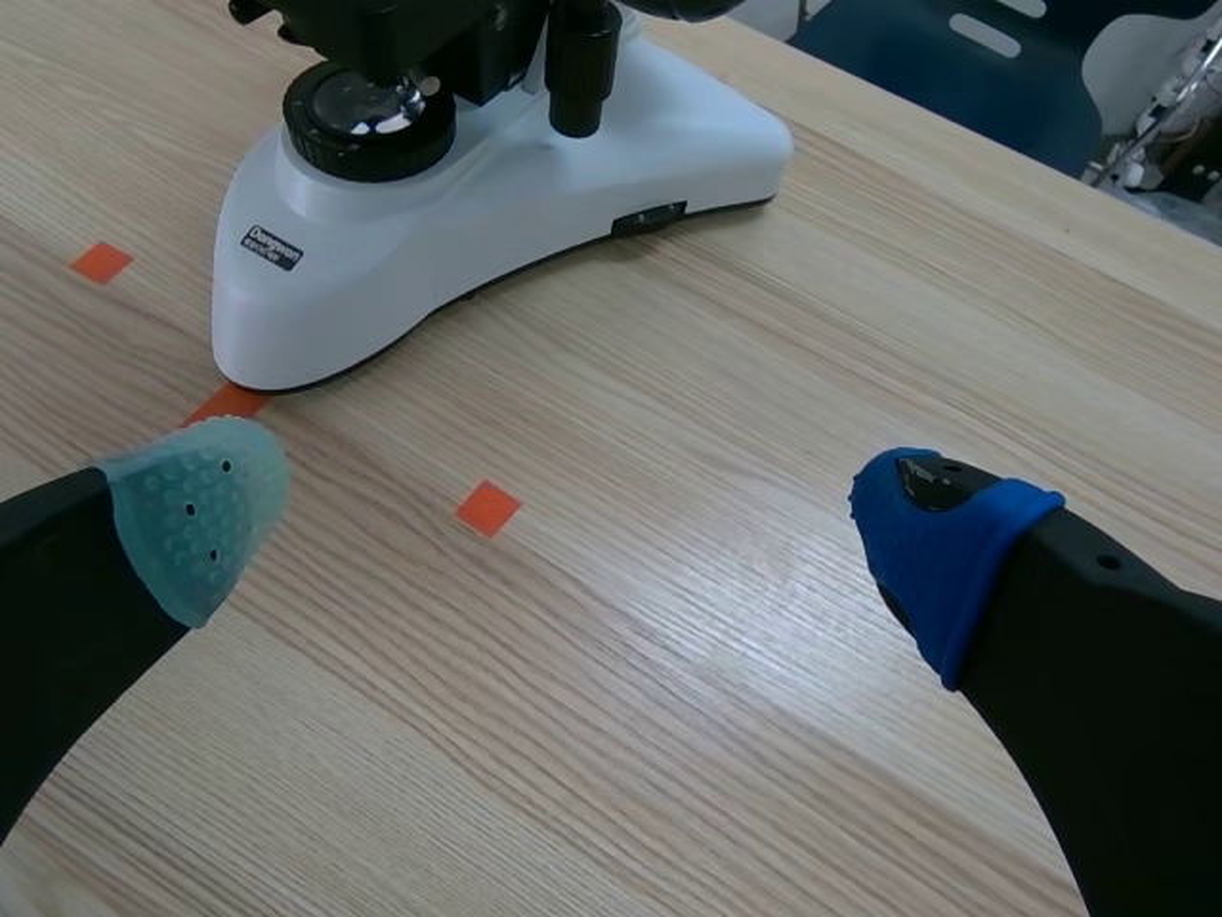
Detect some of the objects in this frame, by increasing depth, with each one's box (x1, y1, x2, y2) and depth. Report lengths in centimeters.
1. white microscope: [212, 0, 790, 392]; 28.6 cm
2. orange tape piece: [456, 481, 521, 539]; 30.3 cm
3. orange tape piece: [181, 384, 271, 426]; 31.0 cm
4. orange tape piece: [71, 243, 132, 285]; 33.3 cm
5. dark blue chair: [790, 0, 1212, 178]; 102.1 cm

